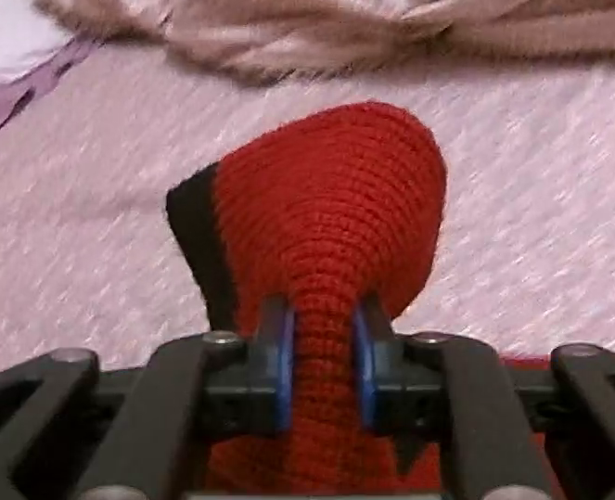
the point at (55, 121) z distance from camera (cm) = 75
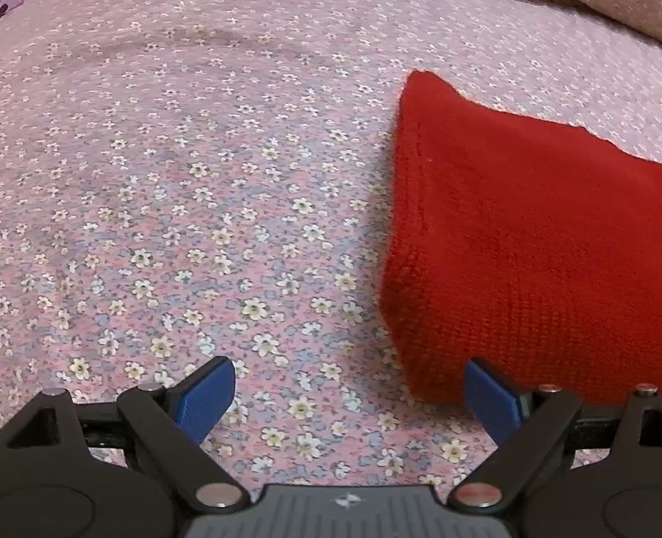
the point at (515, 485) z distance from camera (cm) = 6
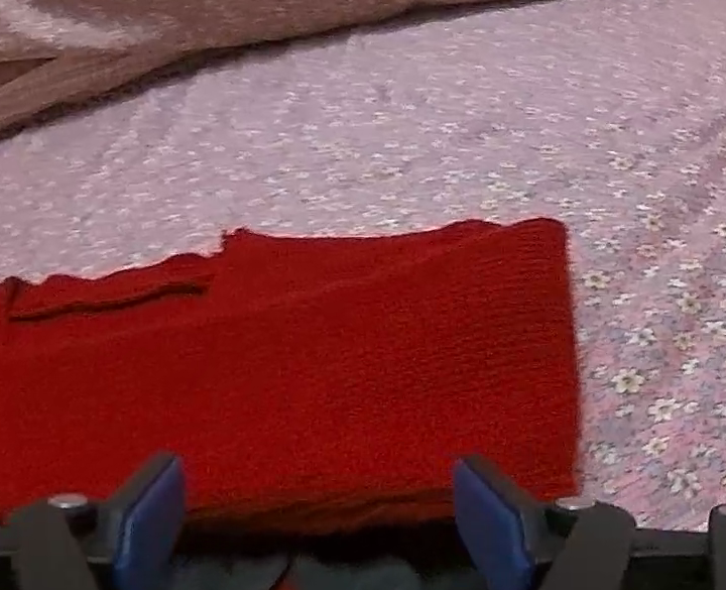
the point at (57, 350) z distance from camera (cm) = 33
